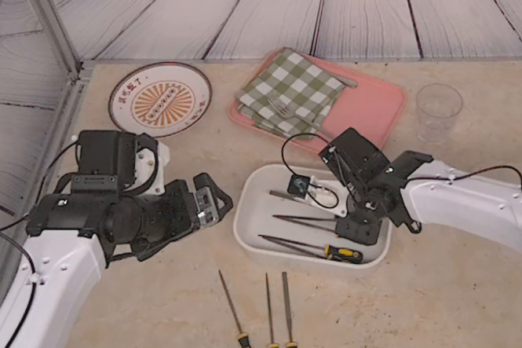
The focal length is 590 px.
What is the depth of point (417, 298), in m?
0.914
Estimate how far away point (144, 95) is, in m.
1.175
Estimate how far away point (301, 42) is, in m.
1.240
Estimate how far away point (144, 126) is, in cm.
112.9
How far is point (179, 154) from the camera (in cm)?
109.3
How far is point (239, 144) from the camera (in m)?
1.100
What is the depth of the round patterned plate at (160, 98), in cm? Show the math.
Physical span ≈ 20.3 cm
Endpoints: (108, 103), (212, 94)
Span in the image = √((212 − 108)² + (103 − 94)²) = 104 px
Distance from the camera = focal length × physical span / span in the image = 590 × 20.3 / 104 = 115.2 cm
